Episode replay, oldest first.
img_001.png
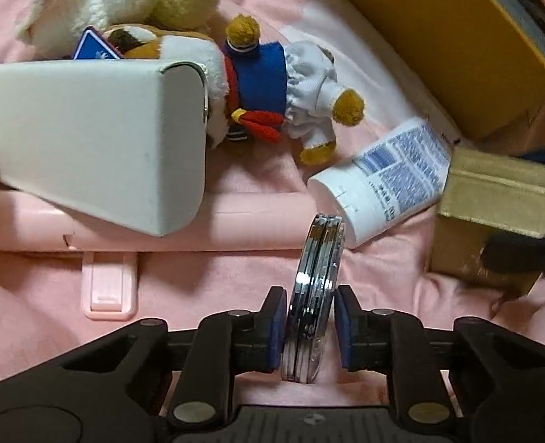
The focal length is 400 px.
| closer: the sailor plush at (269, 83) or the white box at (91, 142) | The white box |
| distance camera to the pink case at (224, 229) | 18.0cm |
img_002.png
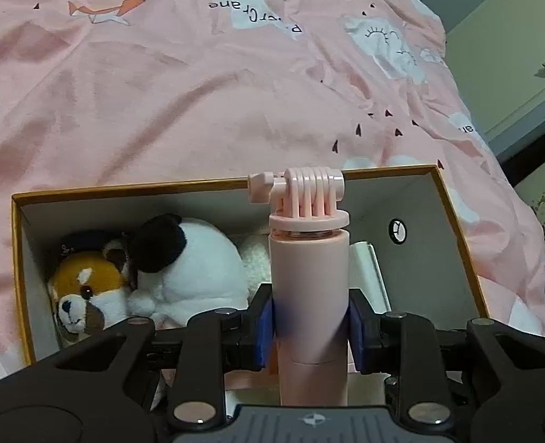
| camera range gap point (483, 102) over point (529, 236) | 145.2cm |
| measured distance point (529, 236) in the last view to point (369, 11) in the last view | 58.6cm |
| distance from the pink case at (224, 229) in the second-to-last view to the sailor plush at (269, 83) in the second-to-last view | 6.9cm |
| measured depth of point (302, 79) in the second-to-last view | 18.0cm |
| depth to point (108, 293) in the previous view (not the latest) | 17.9cm |
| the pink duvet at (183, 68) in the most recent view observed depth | 34.3cm |
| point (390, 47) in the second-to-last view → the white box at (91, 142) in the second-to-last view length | 21.4cm |
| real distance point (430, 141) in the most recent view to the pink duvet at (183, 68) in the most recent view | 33.7cm |
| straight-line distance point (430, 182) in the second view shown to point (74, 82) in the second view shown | 30.8cm |
